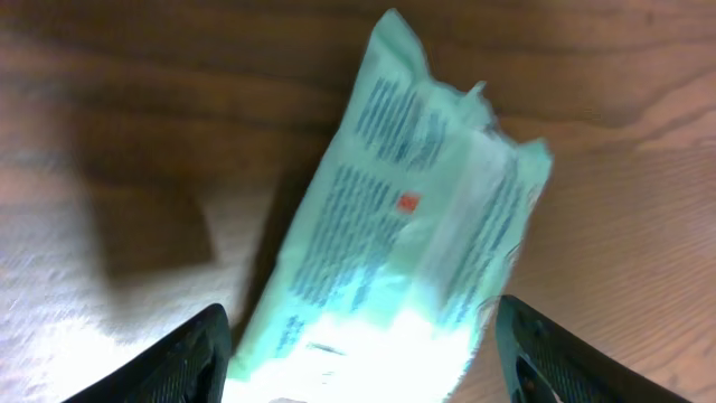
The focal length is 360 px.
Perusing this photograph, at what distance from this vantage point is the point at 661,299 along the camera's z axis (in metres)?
0.252

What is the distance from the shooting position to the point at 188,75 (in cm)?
10.3

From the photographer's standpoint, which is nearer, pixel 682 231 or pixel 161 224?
pixel 161 224

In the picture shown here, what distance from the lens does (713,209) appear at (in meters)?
0.263

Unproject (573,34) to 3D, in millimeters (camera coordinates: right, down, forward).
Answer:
(103, -78, 170)

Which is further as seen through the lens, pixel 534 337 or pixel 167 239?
pixel 167 239

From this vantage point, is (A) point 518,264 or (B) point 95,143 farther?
(A) point 518,264

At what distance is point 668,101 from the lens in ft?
0.704

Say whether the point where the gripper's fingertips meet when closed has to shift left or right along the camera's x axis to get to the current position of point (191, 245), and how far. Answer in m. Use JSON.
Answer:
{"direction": "left", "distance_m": 0.050}

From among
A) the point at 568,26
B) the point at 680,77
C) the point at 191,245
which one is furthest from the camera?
the point at 680,77

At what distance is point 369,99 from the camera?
106 millimetres

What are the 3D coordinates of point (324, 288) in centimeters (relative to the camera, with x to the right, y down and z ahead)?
(-0.9, 2.5, 10.5)

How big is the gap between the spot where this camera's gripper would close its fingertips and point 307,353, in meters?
0.021

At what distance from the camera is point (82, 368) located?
0.340 ft

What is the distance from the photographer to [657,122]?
0.213 metres

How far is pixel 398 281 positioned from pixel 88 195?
3.53 inches

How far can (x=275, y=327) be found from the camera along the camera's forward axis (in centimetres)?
10.3

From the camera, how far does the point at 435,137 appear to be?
0.111 m

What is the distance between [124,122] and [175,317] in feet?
0.197

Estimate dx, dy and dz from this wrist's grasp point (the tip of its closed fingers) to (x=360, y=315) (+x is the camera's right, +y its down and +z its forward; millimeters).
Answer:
(2, -1, 13)

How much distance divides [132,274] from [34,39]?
0.212 feet

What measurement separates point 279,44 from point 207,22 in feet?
0.069

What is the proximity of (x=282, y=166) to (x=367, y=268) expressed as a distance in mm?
44

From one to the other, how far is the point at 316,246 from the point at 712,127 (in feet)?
0.964

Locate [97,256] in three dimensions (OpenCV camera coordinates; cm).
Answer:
(-7.2, 1.6, 10.1)

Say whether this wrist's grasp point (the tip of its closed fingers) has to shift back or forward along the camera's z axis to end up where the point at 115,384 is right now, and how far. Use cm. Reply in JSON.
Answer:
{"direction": "back", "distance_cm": 3.5}

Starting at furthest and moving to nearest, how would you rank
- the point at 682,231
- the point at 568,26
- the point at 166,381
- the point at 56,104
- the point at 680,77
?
the point at 682,231, the point at 680,77, the point at 568,26, the point at 56,104, the point at 166,381
